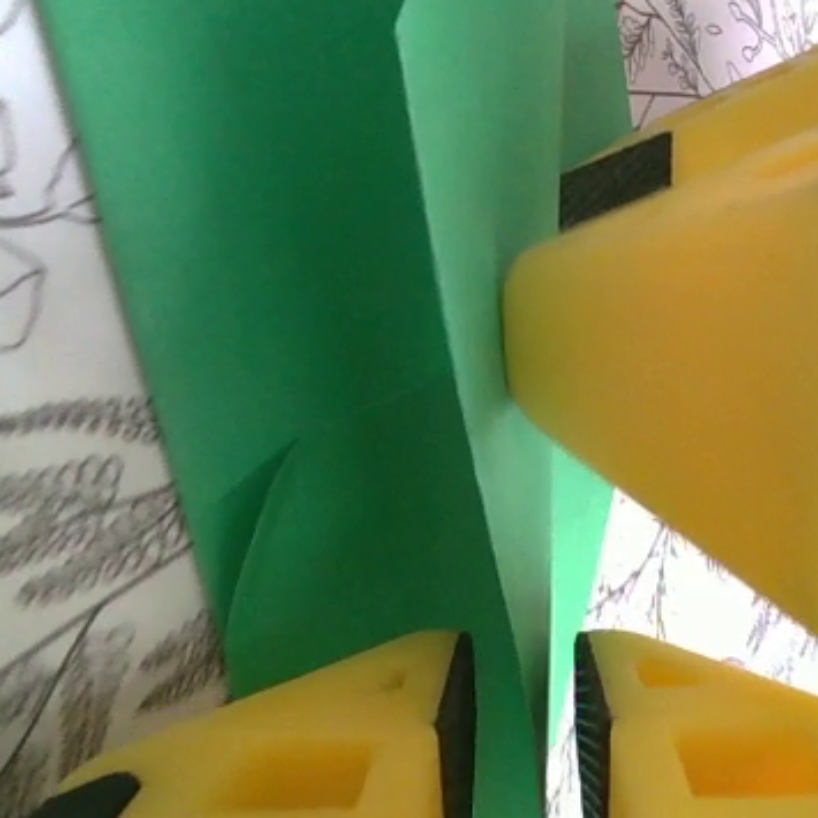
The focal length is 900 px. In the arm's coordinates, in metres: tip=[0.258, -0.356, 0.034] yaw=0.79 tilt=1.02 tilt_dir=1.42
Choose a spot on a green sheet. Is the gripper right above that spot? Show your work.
Green sheet: pixel (268, 134)
Spot straight below the gripper: (525, 668)
Offset right in the picture ≈ -0.022 m
Offset up in the picture ≈ 0.055 m
Picture right, in the arm's axes = (cos(yaw), sin(yaw)) = (cos(0.79), sin(0.79)) = (0.704, 0.710)
Picture up, in the arm's axes = (-sin(yaw), cos(yaw)) = (-0.710, 0.704)
Move = offset right × picture right + offset up × picture up = -0.022 × (0.704, 0.710) + 0.055 × (-0.710, 0.704) = (-0.055, 0.023) m
Goal = tip + move = (0.258, -0.356) + (-0.055, 0.023) = (0.203, -0.333) m
Length of the move = √((-0.055)² + 0.023²) = 0.060 m
Lined up (within 0.02 m)? 0.060 ≥ 0.02, so no
